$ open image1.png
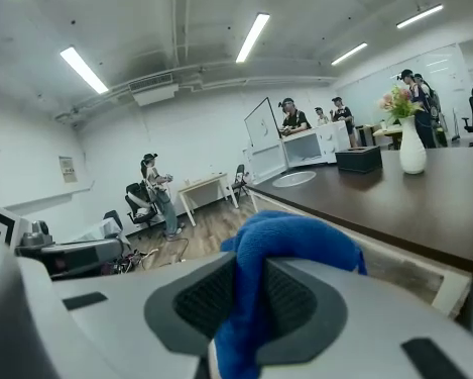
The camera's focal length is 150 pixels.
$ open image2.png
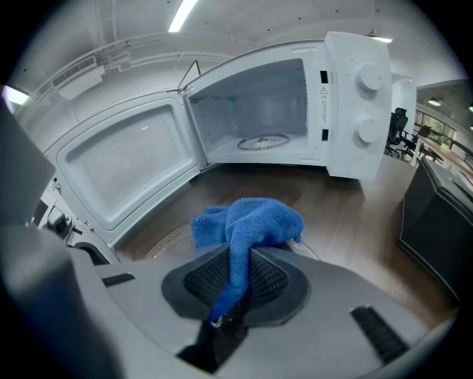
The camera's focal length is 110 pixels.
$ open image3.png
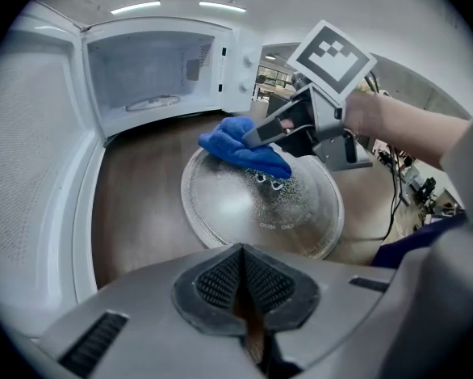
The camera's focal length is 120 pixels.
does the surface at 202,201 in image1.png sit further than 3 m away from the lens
yes
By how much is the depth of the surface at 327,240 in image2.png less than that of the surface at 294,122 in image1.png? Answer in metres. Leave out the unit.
2.34
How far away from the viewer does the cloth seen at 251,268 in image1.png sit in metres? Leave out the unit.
0.10
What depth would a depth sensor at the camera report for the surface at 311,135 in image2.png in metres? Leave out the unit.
0.18
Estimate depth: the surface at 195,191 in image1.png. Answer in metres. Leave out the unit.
3.83
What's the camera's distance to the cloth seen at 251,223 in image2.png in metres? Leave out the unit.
0.10
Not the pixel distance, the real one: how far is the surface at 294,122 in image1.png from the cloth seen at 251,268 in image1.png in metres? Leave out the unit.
2.85
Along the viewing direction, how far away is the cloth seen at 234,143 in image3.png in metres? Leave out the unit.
0.17
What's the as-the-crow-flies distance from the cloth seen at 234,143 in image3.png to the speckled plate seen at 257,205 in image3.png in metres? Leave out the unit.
0.09
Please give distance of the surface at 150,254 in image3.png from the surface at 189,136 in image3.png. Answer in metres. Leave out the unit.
0.24
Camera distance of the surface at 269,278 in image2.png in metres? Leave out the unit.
0.07
